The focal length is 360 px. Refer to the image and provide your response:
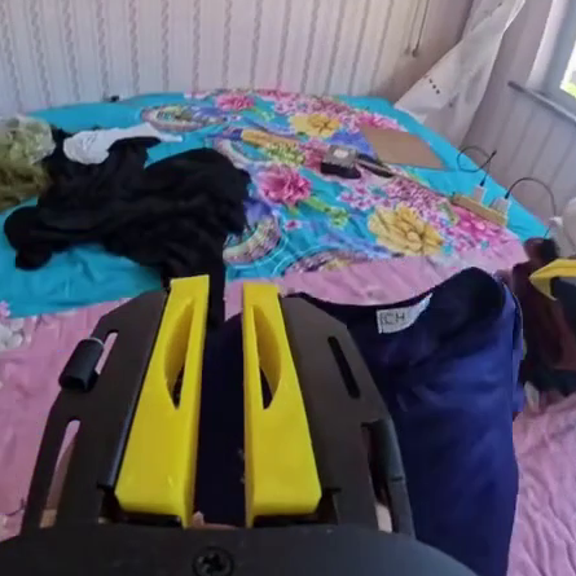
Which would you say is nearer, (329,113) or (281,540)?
(281,540)

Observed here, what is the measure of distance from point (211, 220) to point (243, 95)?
1.11 m

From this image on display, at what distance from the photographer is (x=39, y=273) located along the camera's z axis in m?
0.70

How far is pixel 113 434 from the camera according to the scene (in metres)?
0.07

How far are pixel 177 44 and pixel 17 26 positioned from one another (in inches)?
29.38

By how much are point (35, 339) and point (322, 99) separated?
1.76 metres

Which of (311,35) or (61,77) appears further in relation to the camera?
(311,35)

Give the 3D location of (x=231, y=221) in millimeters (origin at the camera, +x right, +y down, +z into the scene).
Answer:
(-142, -168, 903)

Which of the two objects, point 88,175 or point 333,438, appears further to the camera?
point 88,175

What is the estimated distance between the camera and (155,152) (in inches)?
43.60

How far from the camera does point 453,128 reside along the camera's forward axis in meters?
2.01

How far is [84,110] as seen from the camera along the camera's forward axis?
53.05 inches

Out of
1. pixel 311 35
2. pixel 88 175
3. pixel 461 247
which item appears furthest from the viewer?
pixel 311 35

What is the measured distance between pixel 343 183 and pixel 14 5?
1545 mm

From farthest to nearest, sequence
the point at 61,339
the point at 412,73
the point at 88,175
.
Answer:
the point at 412,73 → the point at 88,175 → the point at 61,339

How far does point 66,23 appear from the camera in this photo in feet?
3.66

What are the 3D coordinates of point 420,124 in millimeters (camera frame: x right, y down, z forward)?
(721, -846, 1770)

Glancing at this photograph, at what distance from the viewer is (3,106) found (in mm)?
1221

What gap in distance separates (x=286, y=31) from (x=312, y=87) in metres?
0.36

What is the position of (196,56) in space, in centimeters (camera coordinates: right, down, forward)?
(-40.7, -111.5, 149.8)

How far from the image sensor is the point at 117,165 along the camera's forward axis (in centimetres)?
98.5

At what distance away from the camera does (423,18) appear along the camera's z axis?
1.71 meters
